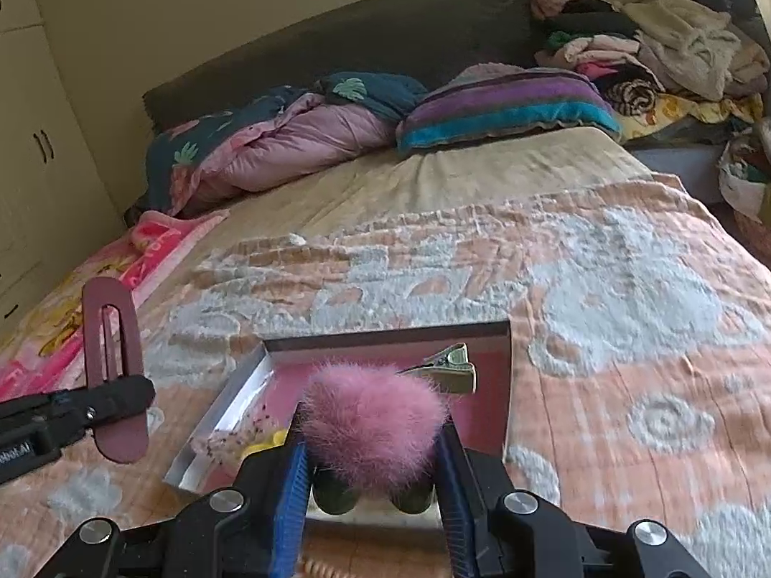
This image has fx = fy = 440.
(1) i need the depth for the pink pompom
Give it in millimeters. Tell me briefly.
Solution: 106 millimetres from the camera.
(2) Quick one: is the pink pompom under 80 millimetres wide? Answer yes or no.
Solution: Yes.
